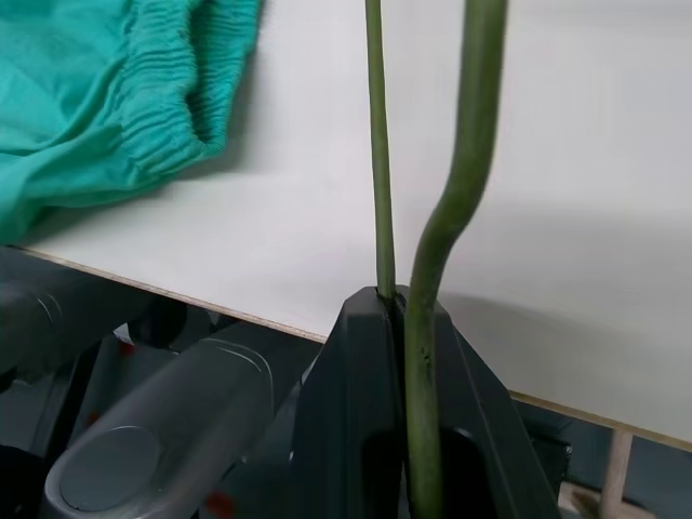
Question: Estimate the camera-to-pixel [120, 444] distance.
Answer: Depth: 26 centimeters.

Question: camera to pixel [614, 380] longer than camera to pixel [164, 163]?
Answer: no

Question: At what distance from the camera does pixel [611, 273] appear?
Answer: Roughly 11 centimeters.

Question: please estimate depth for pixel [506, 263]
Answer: Depth: 11 centimeters.

